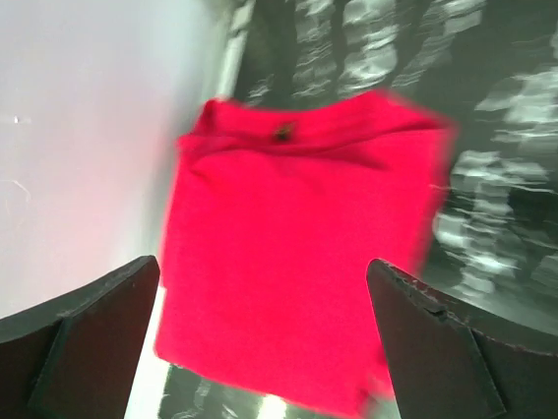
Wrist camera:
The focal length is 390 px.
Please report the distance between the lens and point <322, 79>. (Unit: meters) Point <322, 79> sits about 0.333 meters away.
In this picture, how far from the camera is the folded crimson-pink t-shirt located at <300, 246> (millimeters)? Its depth is about 308 millimeters.
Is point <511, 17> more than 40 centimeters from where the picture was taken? no
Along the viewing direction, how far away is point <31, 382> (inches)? The camera is 2.7 inches from point <31, 382>.
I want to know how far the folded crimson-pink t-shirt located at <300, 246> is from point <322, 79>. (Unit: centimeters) Somewhere around 14.5 centimeters.
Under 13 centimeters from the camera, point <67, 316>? yes
